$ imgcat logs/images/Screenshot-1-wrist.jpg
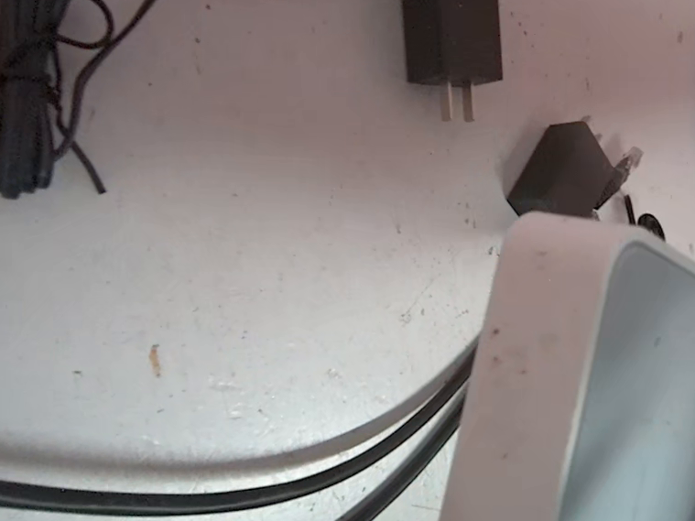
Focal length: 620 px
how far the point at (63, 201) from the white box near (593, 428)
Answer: approximately 16.7 cm
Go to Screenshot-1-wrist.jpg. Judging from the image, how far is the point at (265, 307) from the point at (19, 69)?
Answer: approximately 9.6 cm
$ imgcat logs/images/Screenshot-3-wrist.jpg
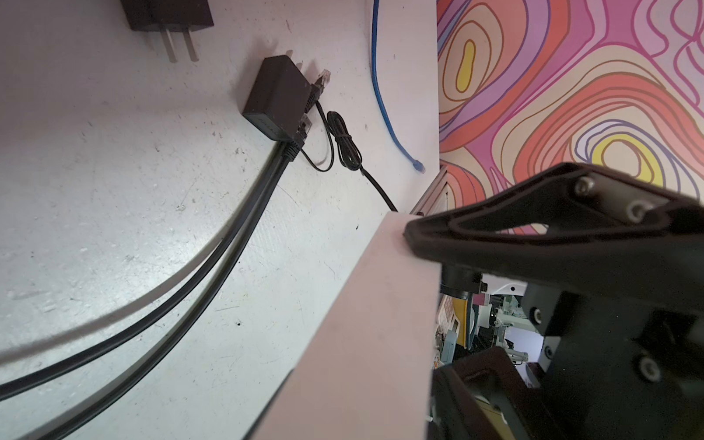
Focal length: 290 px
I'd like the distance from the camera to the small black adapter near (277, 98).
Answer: approximately 22.1 cm
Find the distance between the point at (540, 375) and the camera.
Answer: approximately 14.3 cm
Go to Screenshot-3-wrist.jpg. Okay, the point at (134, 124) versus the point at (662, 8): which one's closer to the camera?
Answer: the point at (134, 124)
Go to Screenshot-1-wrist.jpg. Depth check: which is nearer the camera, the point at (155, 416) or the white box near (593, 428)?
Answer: the white box near (593, 428)
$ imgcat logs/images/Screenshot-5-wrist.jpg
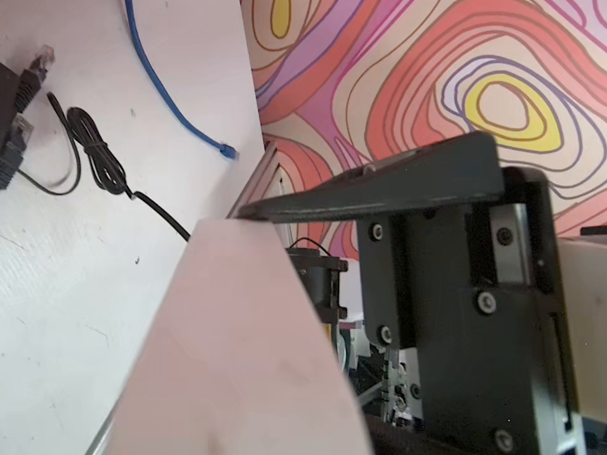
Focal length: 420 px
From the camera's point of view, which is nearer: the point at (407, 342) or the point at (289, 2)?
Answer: the point at (407, 342)
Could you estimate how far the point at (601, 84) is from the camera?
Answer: approximately 62.4 cm
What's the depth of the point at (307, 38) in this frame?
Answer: approximately 65.4 cm
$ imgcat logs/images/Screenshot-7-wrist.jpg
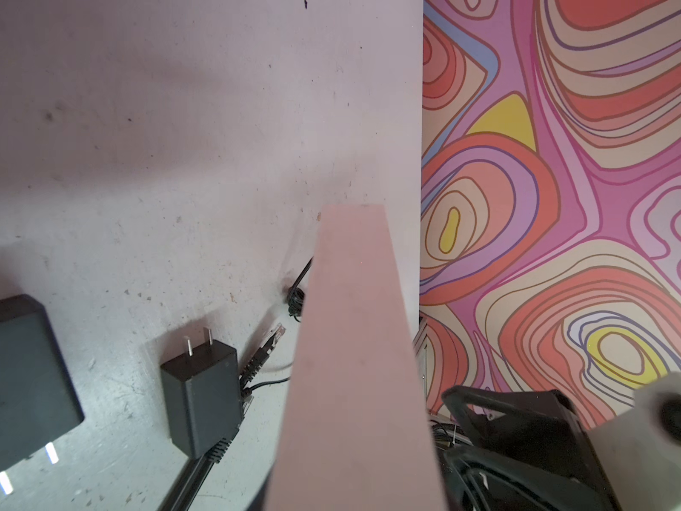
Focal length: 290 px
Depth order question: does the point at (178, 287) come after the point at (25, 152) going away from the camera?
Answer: yes
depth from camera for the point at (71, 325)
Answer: approximately 13.4 cm
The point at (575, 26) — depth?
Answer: approximately 39.6 cm
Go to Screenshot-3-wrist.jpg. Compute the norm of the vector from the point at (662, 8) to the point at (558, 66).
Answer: approximately 14.6 cm
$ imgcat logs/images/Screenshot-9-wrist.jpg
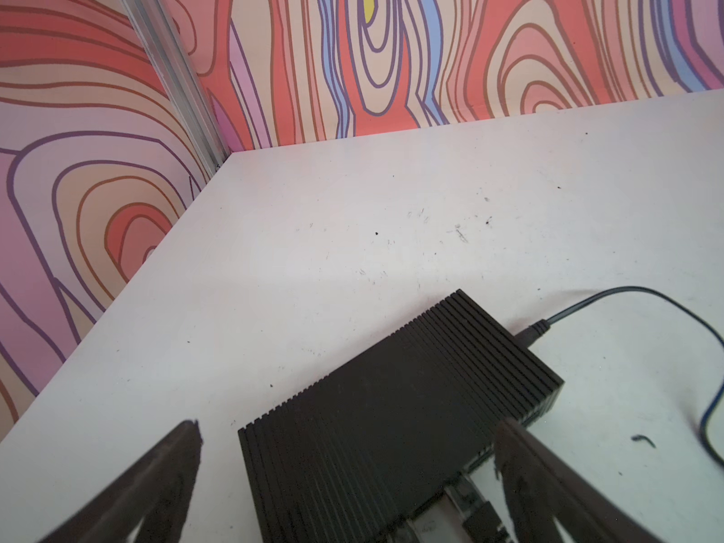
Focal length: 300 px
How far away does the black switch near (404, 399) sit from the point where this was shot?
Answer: approximately 14.6 cm
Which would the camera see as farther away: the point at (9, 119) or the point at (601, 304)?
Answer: the point at (9, 119)
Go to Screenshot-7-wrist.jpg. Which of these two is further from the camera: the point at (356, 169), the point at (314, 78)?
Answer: the point at (356, 169)
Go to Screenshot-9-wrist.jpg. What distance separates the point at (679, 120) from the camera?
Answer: approximately 32.0 cm
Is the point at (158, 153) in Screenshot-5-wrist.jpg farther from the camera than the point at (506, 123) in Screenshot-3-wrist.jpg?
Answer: no
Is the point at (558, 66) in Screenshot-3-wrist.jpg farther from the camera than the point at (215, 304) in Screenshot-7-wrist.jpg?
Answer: yes
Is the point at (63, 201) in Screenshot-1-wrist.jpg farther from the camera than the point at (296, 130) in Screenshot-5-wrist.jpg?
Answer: no
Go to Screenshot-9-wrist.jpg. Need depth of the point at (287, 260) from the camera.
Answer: approximately 26.8 cm
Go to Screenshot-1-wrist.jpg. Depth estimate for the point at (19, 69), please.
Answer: approximately 18.8 cm
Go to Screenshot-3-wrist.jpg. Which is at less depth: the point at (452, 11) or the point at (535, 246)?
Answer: the point at (535, 246)
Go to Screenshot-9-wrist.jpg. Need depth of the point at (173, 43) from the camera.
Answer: approximately 38.4 cm
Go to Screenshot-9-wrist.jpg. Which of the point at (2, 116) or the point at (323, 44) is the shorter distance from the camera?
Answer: the point at (2, 116)
